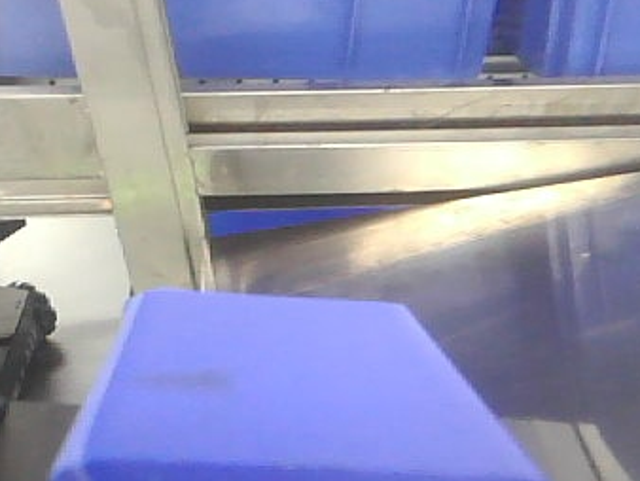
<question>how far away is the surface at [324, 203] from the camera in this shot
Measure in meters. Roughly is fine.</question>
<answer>0.71 meters</answer>
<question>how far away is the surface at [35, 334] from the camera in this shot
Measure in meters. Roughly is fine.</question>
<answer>1.87 meters</answer>
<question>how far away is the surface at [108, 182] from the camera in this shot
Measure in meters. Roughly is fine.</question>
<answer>0.66 meters</answer>
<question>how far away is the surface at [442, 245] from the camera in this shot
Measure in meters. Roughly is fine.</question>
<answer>0.65 meters</answer>
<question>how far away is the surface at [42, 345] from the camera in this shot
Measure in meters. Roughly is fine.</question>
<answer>1.95 meters</answer>
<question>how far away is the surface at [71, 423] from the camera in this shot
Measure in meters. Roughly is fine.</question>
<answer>0.10 meters</answer>
